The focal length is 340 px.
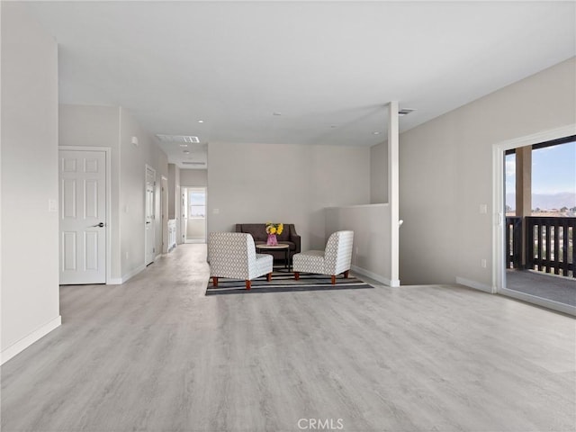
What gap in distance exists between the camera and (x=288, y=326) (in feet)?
10.4

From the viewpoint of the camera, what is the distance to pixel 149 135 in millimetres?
6793

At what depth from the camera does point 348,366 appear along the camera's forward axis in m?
2.32

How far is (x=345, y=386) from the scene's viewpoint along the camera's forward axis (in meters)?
2.05

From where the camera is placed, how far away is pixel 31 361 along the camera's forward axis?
2.39 metres

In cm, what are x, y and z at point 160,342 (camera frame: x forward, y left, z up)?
(276, 102, -102)

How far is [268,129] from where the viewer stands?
21.2ft

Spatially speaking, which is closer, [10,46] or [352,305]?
[10,46]

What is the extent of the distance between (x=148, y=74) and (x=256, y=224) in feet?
13.6

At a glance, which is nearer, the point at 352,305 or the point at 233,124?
the point at 352,305

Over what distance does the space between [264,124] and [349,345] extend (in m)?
4.42

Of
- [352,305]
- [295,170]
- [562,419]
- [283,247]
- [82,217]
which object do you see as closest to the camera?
[562,419]

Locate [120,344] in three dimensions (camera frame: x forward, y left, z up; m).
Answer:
(2.72, 1.33, -1.02)

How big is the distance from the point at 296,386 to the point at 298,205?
6.07 m

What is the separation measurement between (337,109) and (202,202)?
954cm

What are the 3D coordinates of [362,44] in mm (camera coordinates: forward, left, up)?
(3217, -697, 1609)

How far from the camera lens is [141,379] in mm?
2135

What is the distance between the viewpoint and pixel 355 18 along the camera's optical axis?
9.14 feet

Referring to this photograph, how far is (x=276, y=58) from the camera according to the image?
11.4 ft

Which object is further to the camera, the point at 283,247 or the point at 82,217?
the point at 283,247

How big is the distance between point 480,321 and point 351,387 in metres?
1.92

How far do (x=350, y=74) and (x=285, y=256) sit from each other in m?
3.75

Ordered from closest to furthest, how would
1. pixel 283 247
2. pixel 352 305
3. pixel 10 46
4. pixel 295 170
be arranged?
pixel 10 46 < pixel 352 305 < pixel 283 247 < pixel 295 170
